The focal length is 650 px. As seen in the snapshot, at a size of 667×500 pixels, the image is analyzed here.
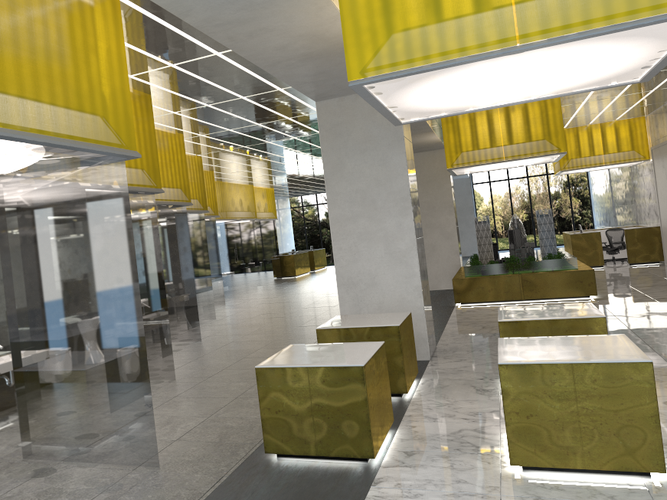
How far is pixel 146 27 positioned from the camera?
9036 millimetres

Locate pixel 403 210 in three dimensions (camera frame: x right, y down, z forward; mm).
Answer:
(1286, -779, 13565)

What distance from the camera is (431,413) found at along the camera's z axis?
9805 mm

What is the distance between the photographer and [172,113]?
15150mm

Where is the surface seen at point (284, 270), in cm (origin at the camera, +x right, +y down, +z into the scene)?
(-321, 136, 4370)

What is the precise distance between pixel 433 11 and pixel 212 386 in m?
8.05

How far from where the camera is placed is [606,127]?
30.5 m

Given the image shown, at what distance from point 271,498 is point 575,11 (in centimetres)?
540

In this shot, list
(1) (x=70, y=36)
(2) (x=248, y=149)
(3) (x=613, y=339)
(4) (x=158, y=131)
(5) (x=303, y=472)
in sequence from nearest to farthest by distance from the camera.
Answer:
(1) (x=70, y=36) < (5) (x=303, y=472) < (3) (x=613, y=339) < (4) (x=158, y=131) < (2) (x=248, y=149)

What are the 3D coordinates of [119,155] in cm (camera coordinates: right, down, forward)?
(-249, -113, 745)

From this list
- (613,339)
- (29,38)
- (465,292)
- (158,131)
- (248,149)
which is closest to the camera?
(29,38)

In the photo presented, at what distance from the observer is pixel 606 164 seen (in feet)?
100

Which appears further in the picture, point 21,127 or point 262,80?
point 262,80

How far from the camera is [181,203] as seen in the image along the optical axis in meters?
17.4

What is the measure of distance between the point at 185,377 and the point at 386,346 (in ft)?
15.6

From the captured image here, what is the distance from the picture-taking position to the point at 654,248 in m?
30.2

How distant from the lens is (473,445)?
331 inches

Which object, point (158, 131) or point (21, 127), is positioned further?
point (158, 131)

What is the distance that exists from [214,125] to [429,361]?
8.49 m

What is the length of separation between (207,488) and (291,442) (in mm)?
1211

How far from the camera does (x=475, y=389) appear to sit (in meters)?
11.1

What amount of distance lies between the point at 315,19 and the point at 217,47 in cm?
275

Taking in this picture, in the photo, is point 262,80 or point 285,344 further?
point 285,344
